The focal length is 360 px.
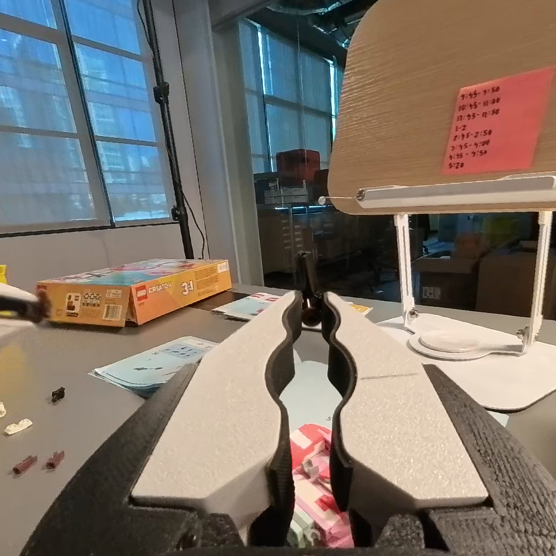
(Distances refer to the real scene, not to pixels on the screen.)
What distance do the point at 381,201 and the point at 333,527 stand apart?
1.023 feet

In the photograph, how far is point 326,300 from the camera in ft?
0.413

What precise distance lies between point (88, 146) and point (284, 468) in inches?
144.64

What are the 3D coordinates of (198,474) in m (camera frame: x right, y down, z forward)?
(-0.015, 0.037, 0.066)

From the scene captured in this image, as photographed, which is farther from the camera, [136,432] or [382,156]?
[382,156]

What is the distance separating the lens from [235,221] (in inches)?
156.27

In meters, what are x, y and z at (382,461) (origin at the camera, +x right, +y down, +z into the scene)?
(0.020, 0.035, 0.064)

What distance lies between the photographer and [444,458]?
6.4 cm

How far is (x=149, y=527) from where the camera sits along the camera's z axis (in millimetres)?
57

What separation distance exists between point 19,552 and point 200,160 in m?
3.914

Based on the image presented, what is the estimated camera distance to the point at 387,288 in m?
3.697

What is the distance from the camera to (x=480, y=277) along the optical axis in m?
2.554

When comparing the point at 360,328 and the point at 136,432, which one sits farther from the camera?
the point at 360,328

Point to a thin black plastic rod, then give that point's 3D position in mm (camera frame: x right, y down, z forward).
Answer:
(307, 279), at (12, 1, 138)

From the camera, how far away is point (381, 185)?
0.402 metres

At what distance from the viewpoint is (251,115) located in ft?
14.971

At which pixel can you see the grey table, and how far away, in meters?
(35, 503), 0.215 meters

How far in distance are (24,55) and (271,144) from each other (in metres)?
2.524
